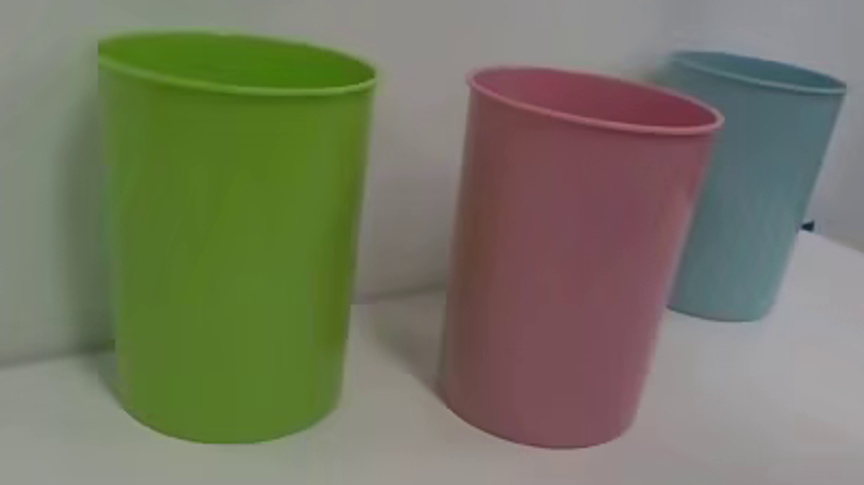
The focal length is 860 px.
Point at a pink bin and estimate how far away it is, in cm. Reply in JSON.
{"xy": [571, 253], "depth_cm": 52.3}
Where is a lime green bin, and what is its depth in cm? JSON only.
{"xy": [236, 231], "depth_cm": 47.7}
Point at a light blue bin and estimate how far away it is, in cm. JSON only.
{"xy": [749, 181], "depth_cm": 75.2}
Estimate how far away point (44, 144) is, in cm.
54.1
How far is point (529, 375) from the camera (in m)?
0.56
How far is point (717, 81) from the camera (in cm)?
73.1
